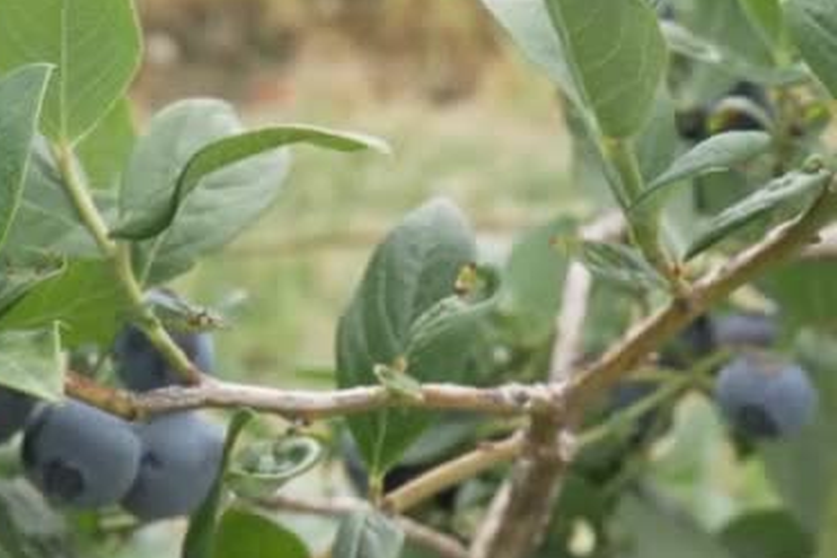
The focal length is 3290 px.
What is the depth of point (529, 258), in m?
0.503
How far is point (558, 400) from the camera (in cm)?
38.6
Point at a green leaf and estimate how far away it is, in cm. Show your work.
Location: (395, 319)
Opposite edges: (366, 466), (438, 199)
Size in the image = √((438 − 366)² + (466 − 199)²) = 277 px
Physical size ≈ 3.3 cm
Depth = focal length × physical size ÷ size in the image = 3290 × 3.3 ÷ 277 = 39.2 cm
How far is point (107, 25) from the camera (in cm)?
34.8
